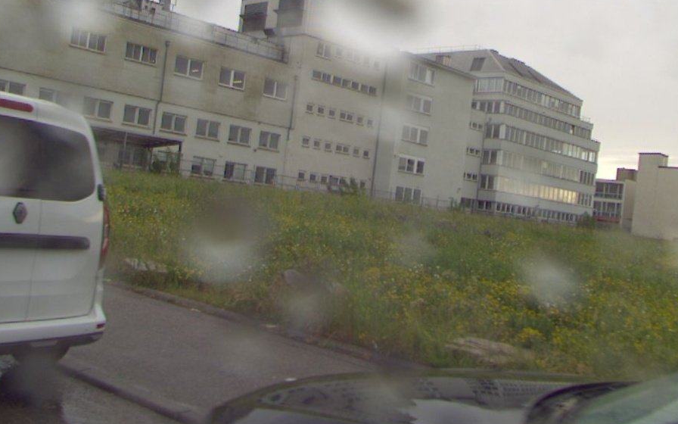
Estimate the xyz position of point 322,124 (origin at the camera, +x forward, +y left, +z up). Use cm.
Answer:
(7500, 168, 850)

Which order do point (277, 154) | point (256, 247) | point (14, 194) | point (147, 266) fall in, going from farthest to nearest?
point (277, 154) → point (256, 247) → point (147, 266) → point (14, 194)

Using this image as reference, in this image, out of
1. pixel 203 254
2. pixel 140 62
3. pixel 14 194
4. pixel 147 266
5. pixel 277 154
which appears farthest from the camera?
pixel 277 154

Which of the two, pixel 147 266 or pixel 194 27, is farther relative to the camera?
pixel 194 27

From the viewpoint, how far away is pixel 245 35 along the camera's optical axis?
70.5 metres

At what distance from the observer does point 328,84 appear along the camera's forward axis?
75.0m

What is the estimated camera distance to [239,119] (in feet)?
222

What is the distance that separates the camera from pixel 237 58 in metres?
66.8

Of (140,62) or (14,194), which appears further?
(140,62)

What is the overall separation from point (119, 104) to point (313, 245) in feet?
169

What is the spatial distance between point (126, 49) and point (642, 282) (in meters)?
53.5

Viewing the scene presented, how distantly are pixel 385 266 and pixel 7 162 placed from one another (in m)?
8.71

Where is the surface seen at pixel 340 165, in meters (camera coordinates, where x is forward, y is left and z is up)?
(77.32, -0.14, 4.67)

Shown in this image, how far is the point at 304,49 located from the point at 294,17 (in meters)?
3.84

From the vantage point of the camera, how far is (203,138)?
6527 centimetres

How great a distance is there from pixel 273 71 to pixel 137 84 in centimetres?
1426

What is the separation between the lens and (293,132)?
7245 cm

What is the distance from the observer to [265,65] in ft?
227

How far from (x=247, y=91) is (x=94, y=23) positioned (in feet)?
51.1

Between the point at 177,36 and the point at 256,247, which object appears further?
the point at 177,36

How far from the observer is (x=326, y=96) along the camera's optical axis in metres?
75.0

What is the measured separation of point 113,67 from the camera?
58693mm

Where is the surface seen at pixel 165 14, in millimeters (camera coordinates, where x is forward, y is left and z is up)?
(64455, 15214, 16574)
